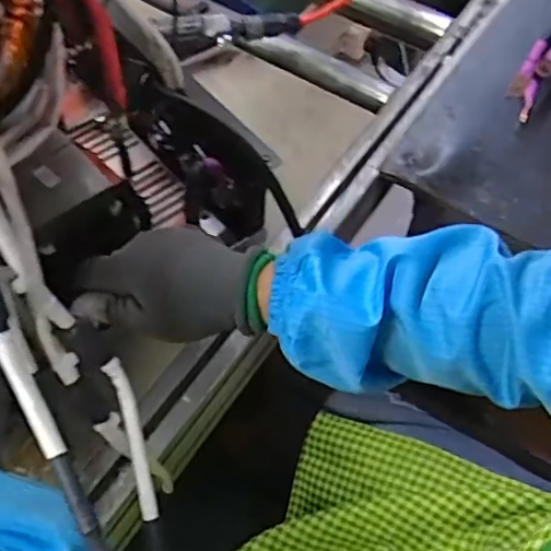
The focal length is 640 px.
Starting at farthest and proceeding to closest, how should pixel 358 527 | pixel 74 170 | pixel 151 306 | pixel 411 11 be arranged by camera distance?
pixel 411 11
pixel 358 527
pixel 74 170
pixel 151 306

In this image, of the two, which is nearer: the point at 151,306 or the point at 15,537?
the point at 15,537

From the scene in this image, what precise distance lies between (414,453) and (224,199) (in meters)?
0.305

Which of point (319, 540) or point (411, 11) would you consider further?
point (411, 11)

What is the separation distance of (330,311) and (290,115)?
0.343m

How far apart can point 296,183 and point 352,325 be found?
0.897ft

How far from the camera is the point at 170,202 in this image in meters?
0.595

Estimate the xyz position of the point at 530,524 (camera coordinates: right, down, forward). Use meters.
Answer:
(0.210, 0.204, 0.507)

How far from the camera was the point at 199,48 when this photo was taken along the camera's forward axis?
692 millimetres

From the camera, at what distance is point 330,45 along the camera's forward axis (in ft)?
3.779

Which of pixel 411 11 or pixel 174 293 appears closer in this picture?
pixel 174 293

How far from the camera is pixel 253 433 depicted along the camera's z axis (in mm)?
1095

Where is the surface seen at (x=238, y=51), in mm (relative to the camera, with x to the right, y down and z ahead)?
(-39, -242, 708)

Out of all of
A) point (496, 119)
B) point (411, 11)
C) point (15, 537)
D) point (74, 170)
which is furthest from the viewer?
point (411, 11)

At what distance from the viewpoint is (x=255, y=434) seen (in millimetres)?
1096

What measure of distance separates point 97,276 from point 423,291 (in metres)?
0.221

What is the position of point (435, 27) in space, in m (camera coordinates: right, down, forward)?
(0.198, -0.304, 0.791)

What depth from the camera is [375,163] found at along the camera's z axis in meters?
0.633

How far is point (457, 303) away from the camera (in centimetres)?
39.2

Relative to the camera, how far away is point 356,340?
15.49 inches

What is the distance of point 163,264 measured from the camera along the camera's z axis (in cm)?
44.5

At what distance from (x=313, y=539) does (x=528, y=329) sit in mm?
336

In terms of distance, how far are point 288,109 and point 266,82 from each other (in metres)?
0.041
